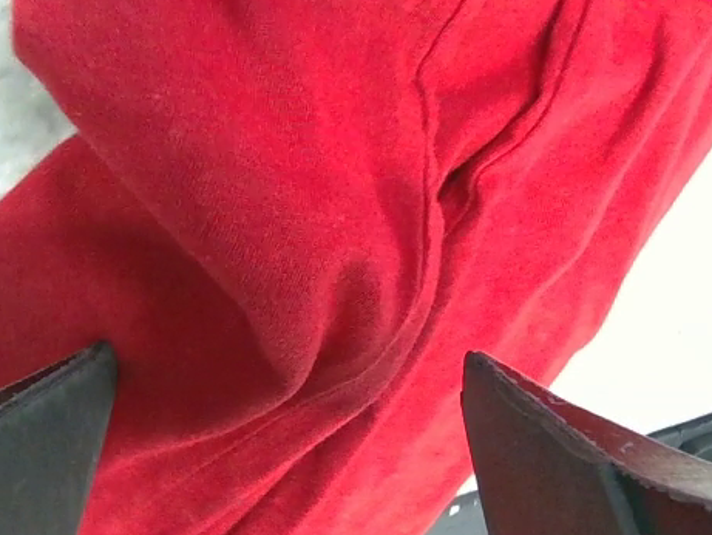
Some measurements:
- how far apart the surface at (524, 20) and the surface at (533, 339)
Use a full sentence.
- The distance of the surface at (524, 20) from the surface at (533, 339) is about 111 mm.
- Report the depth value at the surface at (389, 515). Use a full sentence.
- The depth of the surface at (389, 515) is 227 mm.
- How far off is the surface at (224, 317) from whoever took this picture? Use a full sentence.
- The depth of the surface at (224, 317) is 145 mm.
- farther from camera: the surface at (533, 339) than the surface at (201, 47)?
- Yes.
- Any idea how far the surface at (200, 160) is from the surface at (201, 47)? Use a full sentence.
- The distance separating the surface at (200, 160) and the surface at (201, 47) is roughly 23 mm.
